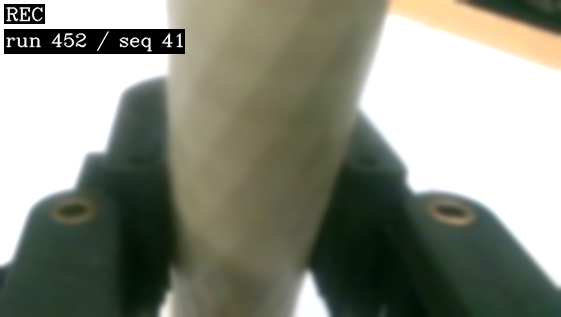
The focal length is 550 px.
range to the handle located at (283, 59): 0.058 m.
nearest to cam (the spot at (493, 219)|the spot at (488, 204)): The spot at (493, 219).
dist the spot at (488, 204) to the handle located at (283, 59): 0.291 m.
